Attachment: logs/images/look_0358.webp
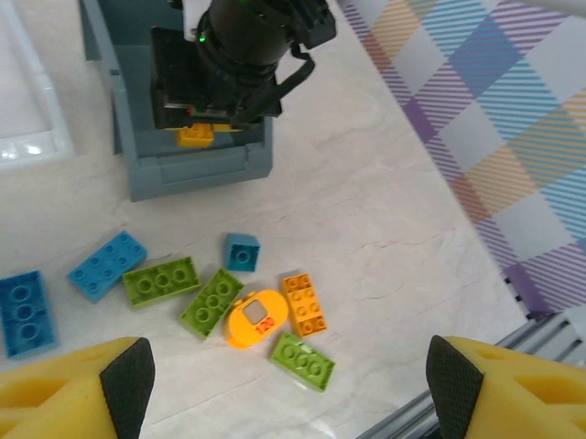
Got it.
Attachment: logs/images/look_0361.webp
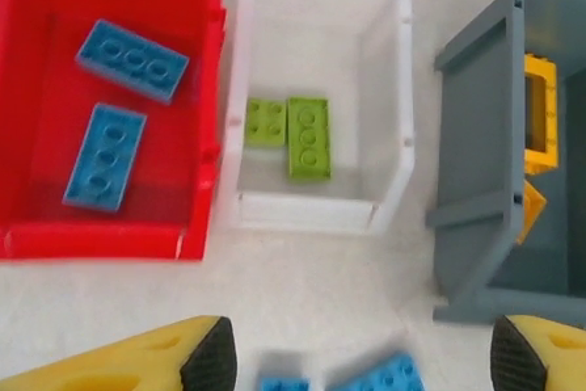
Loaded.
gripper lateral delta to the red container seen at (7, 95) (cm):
left: 19.1
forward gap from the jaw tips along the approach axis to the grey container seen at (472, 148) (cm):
27.0
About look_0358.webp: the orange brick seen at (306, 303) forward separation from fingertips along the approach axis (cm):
23.3
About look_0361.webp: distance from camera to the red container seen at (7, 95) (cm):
27.6
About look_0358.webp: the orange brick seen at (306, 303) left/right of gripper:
right
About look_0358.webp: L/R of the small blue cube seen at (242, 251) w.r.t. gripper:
left
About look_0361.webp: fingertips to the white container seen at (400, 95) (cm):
26.6
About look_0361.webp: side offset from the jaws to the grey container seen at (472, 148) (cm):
right: 8.3
